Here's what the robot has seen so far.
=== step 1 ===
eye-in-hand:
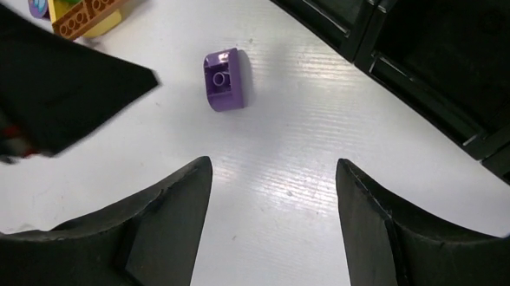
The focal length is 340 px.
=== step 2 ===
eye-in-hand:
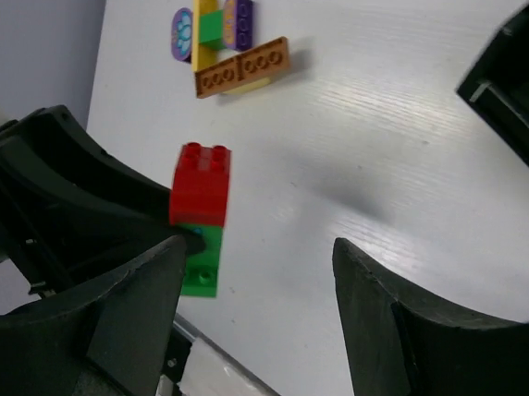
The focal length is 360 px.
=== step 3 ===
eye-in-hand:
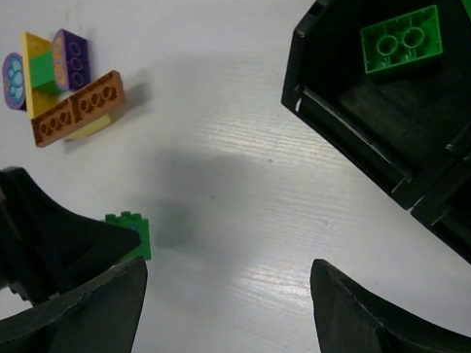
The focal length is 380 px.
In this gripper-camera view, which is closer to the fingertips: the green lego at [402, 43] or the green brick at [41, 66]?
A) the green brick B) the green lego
B
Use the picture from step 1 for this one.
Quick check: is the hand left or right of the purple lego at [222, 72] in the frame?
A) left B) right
B
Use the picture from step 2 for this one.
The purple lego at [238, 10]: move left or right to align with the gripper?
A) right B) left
A
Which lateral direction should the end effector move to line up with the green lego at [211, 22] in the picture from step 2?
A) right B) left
B
